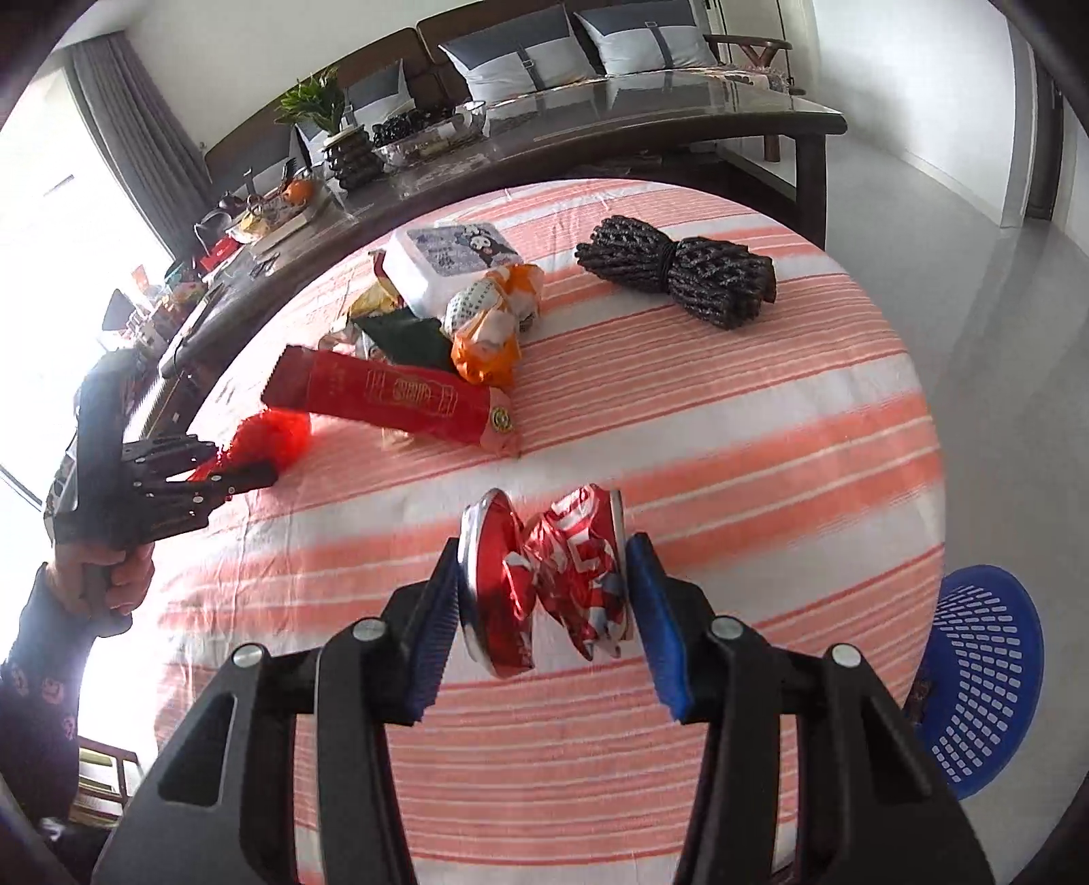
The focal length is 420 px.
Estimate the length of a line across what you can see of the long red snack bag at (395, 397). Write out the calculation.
Real size ≈ 2.9 cm
Edges: (389, 427), (402, 366)
Size in pixels = sqrt((402 - 389)^2 + (427 - 366)^2) = 62 px
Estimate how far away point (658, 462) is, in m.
0.190
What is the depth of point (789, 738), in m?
0.102
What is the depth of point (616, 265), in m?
0.243
